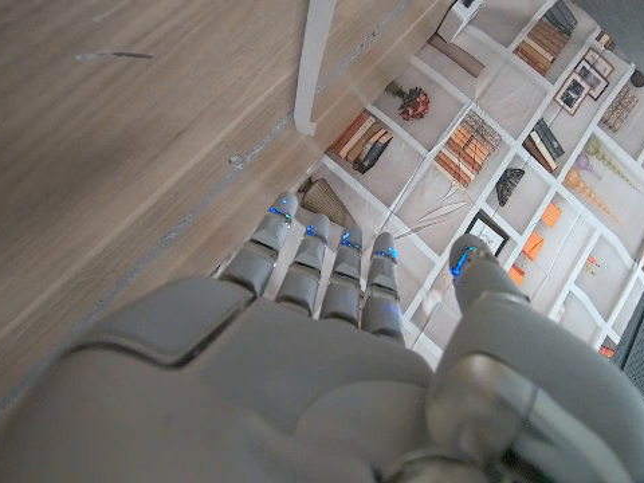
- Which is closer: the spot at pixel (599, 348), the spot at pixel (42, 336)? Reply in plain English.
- The spot at pixel (42, 336) is closer to the camera.
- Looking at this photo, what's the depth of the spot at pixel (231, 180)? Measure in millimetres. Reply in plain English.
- Somewhere near 371 mm.
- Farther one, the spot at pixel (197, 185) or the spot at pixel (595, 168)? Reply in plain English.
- Looks like the spot at pixel (595, 168).
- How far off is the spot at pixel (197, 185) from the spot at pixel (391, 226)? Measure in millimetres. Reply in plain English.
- Around 436 mm.
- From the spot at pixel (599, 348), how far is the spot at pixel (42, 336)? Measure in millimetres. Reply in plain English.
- They're about 1018 mm apart.
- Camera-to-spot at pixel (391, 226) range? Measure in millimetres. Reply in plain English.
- Approximately 651 mm.
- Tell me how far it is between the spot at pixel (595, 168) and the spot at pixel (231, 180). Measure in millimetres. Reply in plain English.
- Around 924 mm, point to point.
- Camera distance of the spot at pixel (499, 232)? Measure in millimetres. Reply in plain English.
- It's roughly 675 mm from the lens.
